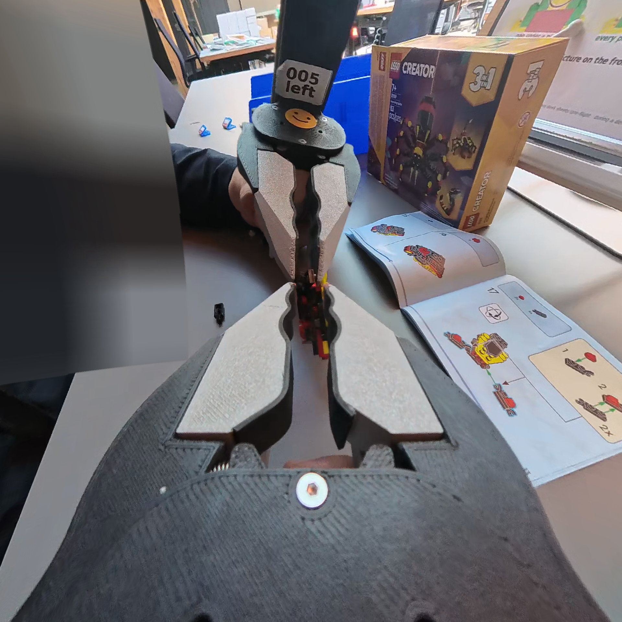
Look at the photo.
[request] Work out how far the point at 456,485 is from the camera's viewpoint. Reply in plain English.
[reply] The camera depth at the point at 456,485 is 54 mm.
[request] Work out how far the point at 455,171 is from the camera's viewpoint. Reply in plain English.
[reply] The camera depth at the point at 455,171 is 246 mm.
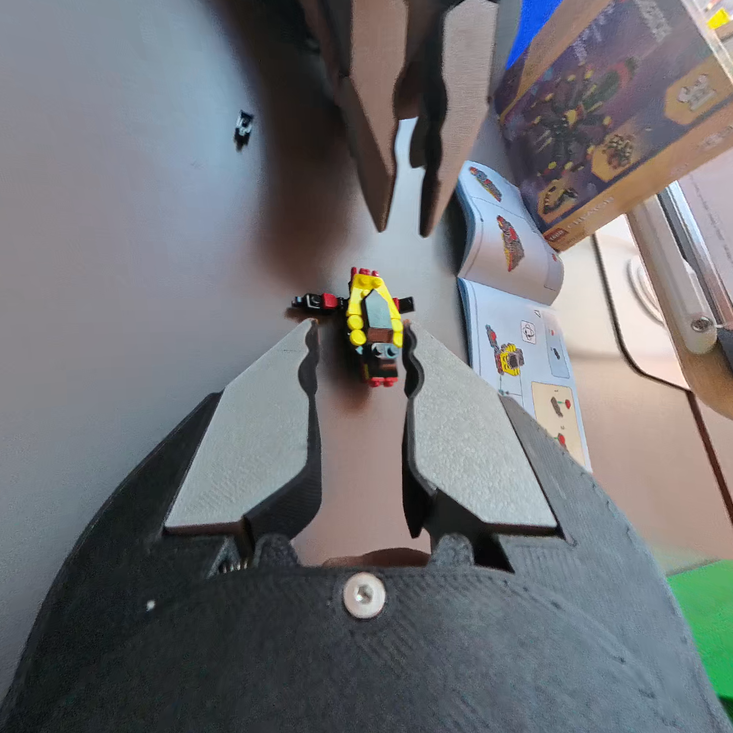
[request] Work out how far the point at 399,522 is from the camera's viewpoint. Reply in plain English.
[reply] The camera depth at the point at 399,522 is 171 mm.
[request] Work out how far the point at 250,282 is from the camera's viewpoint. Reply in plain English.
[reply] The camera depth at the point at 250,282 is 172 mm.
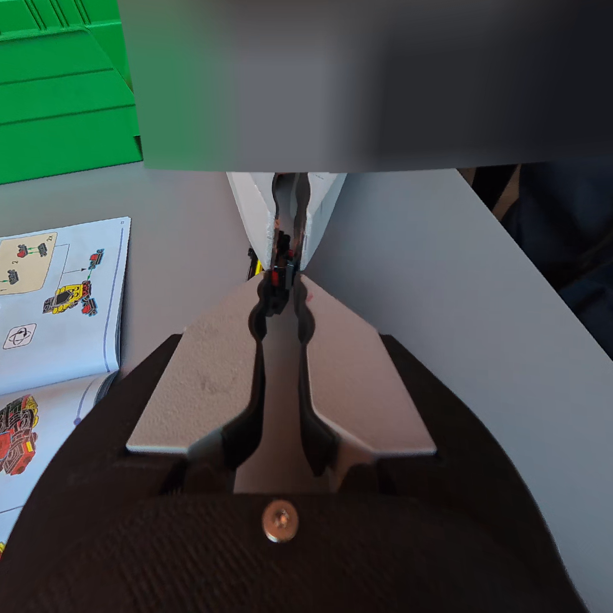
[request] Work out how far the point at 295,361 is from the camera's viewpoint. Reply in plain English.
[reply] The camera depth at the point at 295,361 is 184 mm.
[request] Work out how far the point at 150,527 is from the camera's viewpoint. Reply in plain English.
[reply] The camera depth at the point at 150,527 is 47 mm.
